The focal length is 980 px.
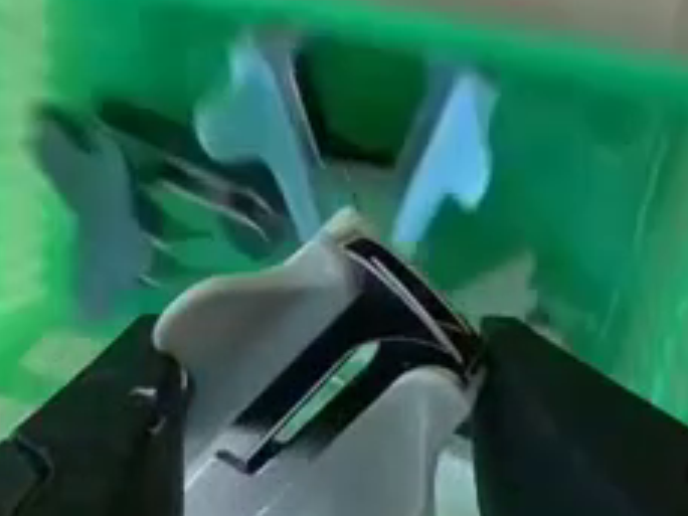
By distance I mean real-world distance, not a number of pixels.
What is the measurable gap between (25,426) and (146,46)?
0.426ft

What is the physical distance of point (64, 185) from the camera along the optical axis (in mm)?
197

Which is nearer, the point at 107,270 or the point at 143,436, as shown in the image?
the point at 143,436

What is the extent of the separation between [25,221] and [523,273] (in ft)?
0.342

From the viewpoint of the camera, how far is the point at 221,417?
4.11 inches

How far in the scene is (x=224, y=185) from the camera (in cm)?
19.1

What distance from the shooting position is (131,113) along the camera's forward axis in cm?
19.7

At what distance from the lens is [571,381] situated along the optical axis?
0.090m

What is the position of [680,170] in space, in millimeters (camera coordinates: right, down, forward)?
(59, -16, 181)

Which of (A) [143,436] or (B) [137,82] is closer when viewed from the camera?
(A) [143,436]

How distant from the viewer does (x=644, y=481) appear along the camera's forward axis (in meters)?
0.073

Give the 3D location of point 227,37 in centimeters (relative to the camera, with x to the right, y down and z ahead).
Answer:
(-2.3, -4.3, 18.8)

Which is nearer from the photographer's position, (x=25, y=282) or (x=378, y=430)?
(x=378, y=430)

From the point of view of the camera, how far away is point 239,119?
0.184 metres

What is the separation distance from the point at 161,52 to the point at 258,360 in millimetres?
107

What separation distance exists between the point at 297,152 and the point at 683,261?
7.4cm

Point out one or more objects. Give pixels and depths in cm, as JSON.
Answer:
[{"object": "silver staple remover", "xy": [324, 354], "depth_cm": 10.5}]

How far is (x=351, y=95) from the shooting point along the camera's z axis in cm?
19.2
